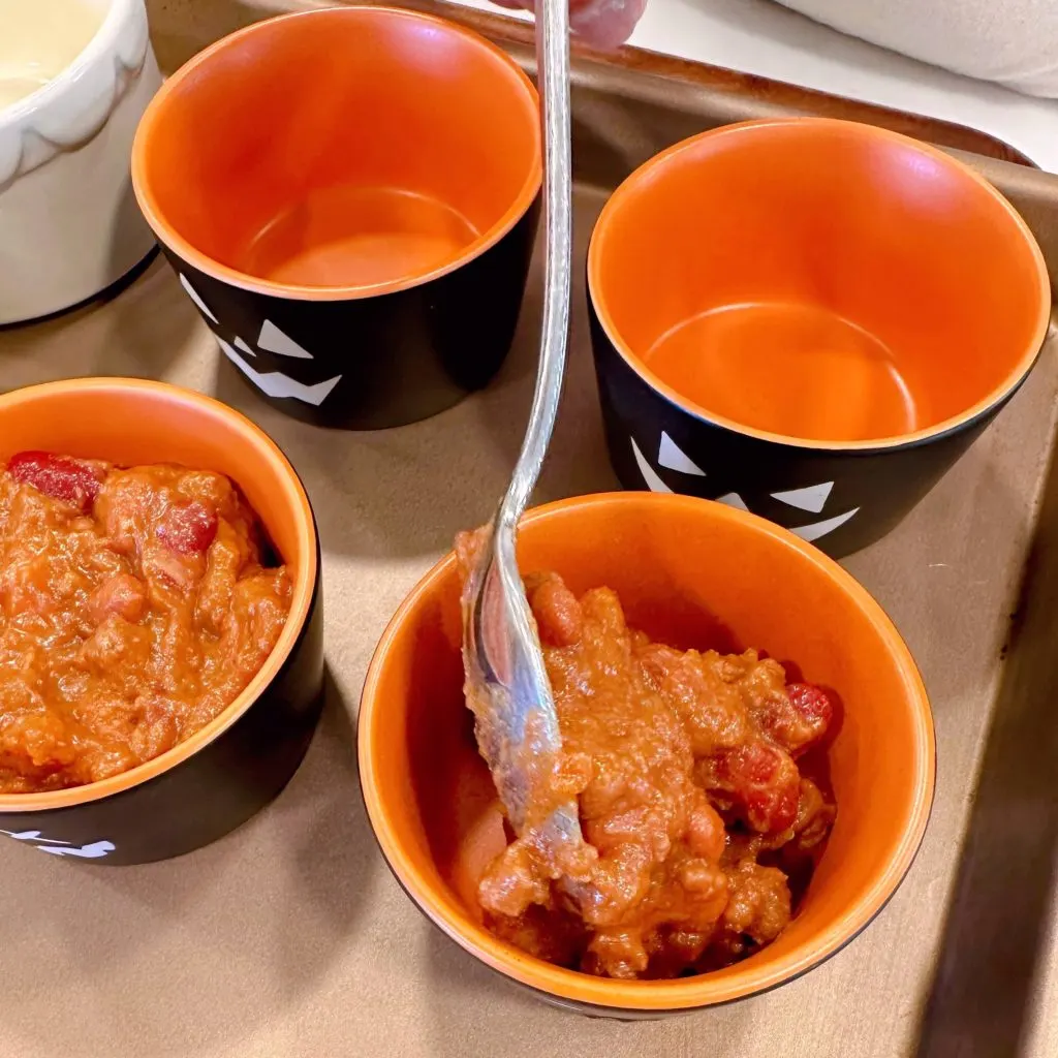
- quick check: the diced tomato piece at [58, 477] or the spot at pixel [134, 259] closer to cam? Answer in a sentence.
- I'd say the diced tomato piece at [58, 477].
- quick check: the spot at pixel [705, 34] or the spot at pixel [757, 196] closer to cam? Answer in a sentence.
- I'd say the spot at pixel [757, 196].
- From the camera, how far is the orange rim of cup at [336, 291]? No need to be exact. Tell me briefly.
- Roughly 13 inches.
- Report the point-to-point distance between the spot at pixel [757, 196] and the diced tomato piece at [58, 477]. No need to be exact. Tell me briefly.
- About 7 inches apart.
- Let me know the depth of the spot at pixel [1055, 517]. No need to be exact. Tell me briefly.
- Approximately 15 inches.
- In the actual world, the orange rim of cup at [336, 291] is how far from the spot at pixel [134, 259]? No need to be exact. Tell me briefly.
- roughly 4 inches
- Length of the straight line joining the spot at pixel [705, 34] and the spot at pixel [1055, 517]? No need to be exact. Tell me briefly.
- ~7 inches
